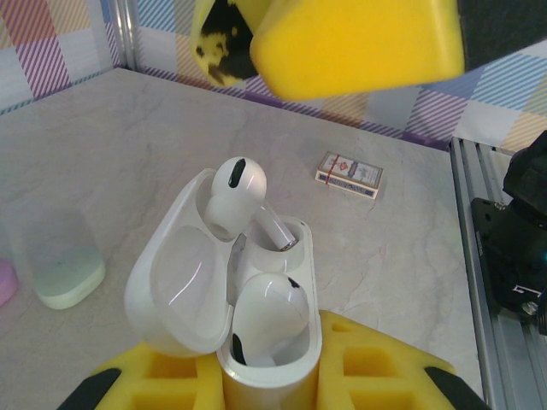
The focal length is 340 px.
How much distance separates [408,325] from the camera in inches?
12.51

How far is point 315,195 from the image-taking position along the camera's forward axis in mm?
459

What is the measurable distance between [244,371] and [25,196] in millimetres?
439

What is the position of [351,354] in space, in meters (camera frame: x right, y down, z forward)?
(0.017, 0.031, 0.070)

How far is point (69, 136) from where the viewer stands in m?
0.506

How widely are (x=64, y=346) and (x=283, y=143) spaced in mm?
411

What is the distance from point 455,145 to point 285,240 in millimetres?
651

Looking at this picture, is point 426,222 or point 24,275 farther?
point 426,222

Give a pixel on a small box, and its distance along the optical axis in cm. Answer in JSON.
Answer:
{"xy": [349, 174], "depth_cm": 47.5}

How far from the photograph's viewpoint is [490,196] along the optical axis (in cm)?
50.8

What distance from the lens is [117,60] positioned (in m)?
0.776

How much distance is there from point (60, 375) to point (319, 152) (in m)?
0.441

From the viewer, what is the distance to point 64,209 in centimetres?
38.5

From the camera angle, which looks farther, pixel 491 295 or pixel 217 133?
pixel 217 133

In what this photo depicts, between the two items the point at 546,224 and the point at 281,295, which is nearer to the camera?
the point at 281,295

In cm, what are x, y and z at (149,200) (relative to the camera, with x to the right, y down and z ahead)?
(-14.6, -0.7, 41.4)

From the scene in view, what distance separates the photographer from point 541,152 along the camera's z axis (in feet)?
1.059

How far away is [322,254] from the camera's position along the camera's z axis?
37.7cm
